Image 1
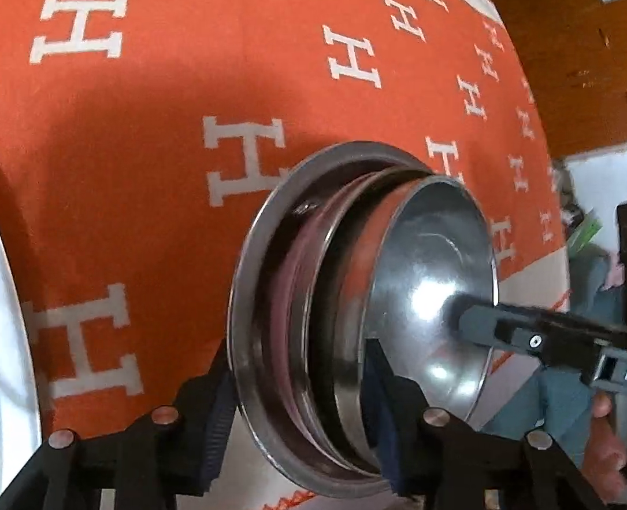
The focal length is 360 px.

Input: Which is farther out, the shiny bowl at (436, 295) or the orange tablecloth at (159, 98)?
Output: the shiny bowl
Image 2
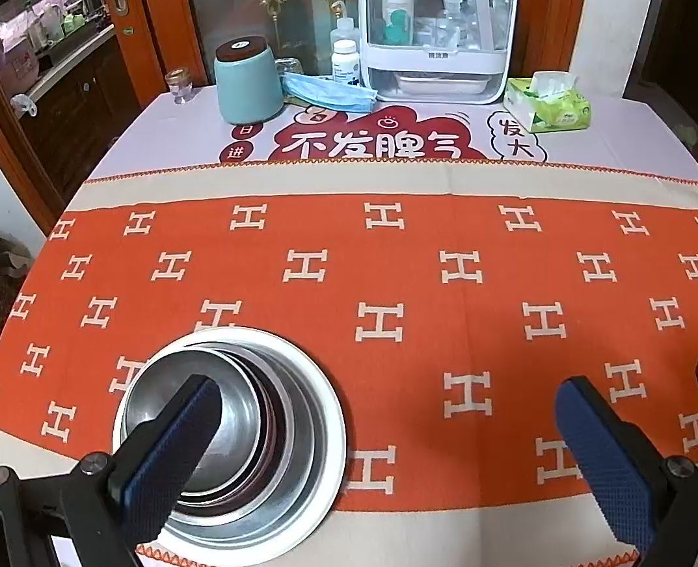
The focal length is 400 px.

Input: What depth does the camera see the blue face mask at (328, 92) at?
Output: approx. 62.7 centimeters
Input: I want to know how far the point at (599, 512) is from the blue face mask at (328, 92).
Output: approx. 69.4 centimeters
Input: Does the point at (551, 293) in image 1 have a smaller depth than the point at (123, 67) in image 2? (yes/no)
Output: yes
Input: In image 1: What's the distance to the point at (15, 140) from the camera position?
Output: approx. 10.0 centimeters
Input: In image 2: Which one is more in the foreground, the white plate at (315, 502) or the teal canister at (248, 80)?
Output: the white plate
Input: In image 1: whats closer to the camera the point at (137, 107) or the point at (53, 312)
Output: the point at (53, 312)
